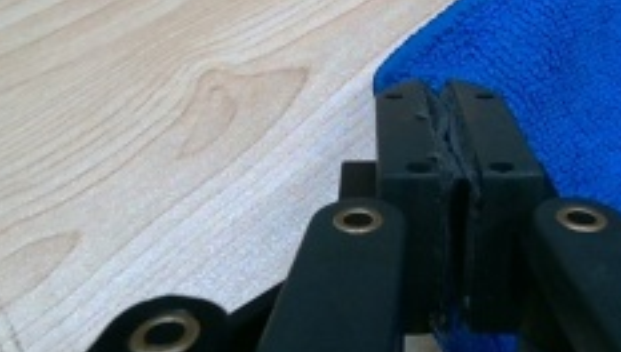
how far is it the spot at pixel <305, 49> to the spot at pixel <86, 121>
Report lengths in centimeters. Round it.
6 cm.
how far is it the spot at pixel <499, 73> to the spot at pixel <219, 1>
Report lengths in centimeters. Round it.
8 cm.
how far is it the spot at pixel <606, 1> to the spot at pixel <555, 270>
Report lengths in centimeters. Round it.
11 cm.
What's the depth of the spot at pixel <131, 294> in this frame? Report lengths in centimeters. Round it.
13 cm.
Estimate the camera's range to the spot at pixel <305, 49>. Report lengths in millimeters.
156 mm.
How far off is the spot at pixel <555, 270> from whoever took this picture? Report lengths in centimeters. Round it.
7 cm.
